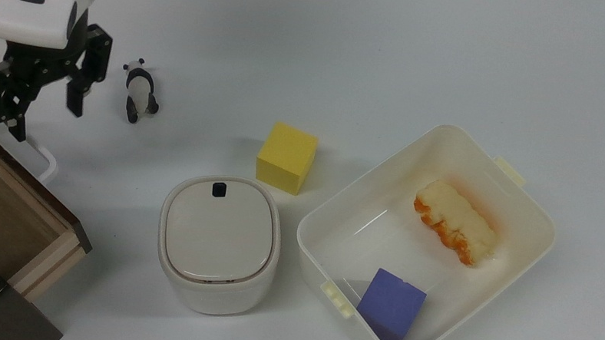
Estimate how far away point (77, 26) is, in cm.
61.9
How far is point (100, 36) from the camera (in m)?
0.70
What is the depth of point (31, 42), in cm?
54.7
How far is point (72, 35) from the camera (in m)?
0.62
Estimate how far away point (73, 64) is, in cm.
67.7
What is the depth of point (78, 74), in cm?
69.7
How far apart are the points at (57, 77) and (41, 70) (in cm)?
3.5
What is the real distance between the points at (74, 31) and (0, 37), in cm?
8.7
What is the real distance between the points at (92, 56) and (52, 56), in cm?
9.4
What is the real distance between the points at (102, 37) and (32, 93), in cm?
9.1
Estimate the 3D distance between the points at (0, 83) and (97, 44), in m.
0.11
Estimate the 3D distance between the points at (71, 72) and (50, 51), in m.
0.07
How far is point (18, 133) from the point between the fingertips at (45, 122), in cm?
4.1
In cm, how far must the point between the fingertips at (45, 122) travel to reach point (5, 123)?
4.8
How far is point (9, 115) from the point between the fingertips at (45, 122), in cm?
6.2
